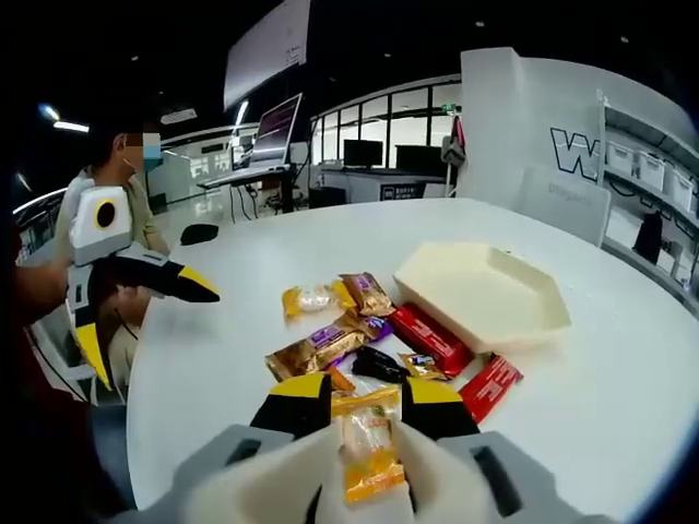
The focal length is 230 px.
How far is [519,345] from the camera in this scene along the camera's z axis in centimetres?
15.7

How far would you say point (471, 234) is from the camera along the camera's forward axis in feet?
1.595

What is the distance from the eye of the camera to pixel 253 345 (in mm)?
182

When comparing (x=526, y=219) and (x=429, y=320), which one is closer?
(x=429, y=320)

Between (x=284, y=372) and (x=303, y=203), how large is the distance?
14.313 ft

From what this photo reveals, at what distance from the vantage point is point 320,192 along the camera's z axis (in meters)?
2.434

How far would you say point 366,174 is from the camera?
2.127 meters

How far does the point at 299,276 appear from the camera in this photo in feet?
0.961

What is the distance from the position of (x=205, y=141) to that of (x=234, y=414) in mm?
6403

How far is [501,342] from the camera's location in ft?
0.478

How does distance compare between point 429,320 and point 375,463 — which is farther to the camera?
point 429,320

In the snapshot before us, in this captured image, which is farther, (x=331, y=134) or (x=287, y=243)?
(x=331, y=134)

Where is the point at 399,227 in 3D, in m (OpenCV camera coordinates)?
(0.080, -0.101, 0.492)

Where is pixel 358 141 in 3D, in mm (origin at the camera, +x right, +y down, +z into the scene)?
(-45, -1632, 2507)

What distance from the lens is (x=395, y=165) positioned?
3428 millimetres

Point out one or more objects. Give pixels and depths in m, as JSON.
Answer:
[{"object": "snack packet", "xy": [369, 453], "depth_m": 0.095}, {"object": "loose packets", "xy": [328, 344], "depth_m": 0.169}, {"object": "tabletop", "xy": [218, 360], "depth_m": 0.160}, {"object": "tray", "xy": [481, 293], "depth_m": 0.252}]

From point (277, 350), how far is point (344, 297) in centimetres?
9.1

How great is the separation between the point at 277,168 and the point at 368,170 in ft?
6.685
